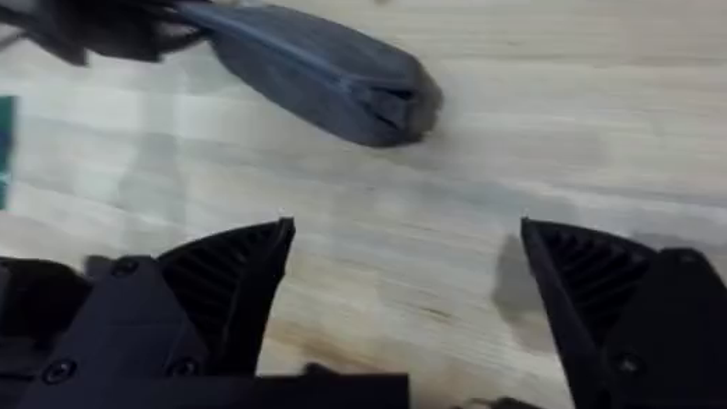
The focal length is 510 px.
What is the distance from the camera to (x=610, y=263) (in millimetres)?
141

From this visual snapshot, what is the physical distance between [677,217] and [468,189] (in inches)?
5.65

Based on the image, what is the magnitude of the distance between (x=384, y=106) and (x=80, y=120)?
0.475 metres

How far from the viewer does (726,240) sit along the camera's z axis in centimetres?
29.8

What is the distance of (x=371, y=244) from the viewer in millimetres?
432

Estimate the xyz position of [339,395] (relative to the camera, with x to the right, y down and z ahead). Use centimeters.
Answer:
(-0.4, 3.6, 10.0)

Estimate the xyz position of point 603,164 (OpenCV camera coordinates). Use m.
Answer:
(0.164, -0.028, 0.337)

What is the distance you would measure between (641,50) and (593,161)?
0.080 meters

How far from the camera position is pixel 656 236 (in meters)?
0.319

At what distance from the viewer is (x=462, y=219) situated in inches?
15.36

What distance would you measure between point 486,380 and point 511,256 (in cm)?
9.3

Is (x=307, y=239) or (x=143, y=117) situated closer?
(x=307, y=239)

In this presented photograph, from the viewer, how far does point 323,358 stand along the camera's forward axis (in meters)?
0.453

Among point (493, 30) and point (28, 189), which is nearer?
point (493, 30)

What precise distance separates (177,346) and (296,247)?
0.356 meters

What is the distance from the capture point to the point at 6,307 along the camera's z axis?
0.437m

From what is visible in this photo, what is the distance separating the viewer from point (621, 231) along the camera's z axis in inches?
12.99

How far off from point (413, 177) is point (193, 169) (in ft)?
0.852

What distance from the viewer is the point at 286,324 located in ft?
1.564

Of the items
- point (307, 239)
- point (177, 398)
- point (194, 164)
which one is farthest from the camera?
point (194, 164)

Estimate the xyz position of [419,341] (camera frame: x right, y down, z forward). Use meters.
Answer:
(0.044, 0.108, 0.405)

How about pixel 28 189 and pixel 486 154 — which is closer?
pixel 486 154

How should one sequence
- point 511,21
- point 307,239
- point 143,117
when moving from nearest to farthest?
point 511,21, point 307,239, point 143,117
